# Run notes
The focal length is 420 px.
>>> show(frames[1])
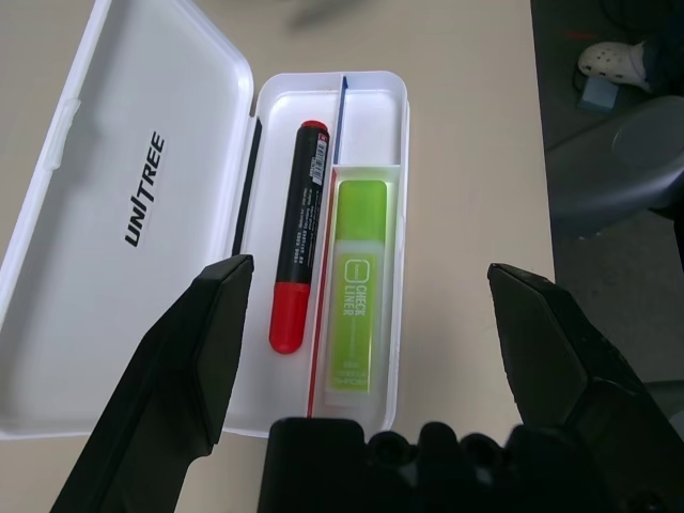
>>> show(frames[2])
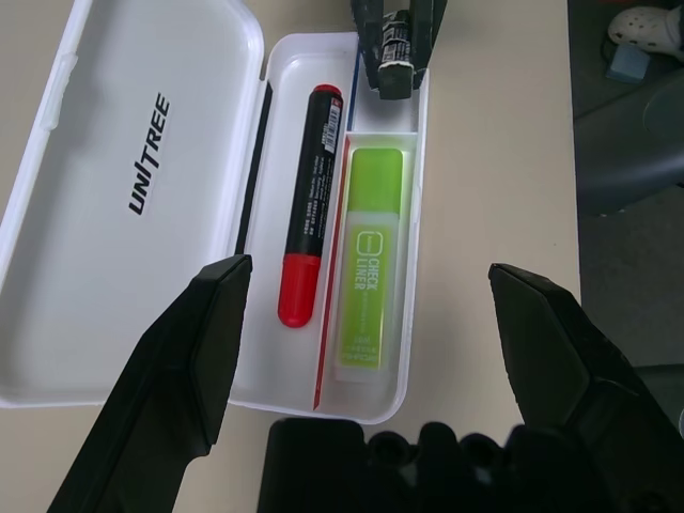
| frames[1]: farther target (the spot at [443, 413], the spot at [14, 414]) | The spot at [443, 413]. |
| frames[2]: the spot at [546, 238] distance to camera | 19.5 centimeters. |
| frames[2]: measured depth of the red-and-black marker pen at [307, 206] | 20.0 centimeters. |
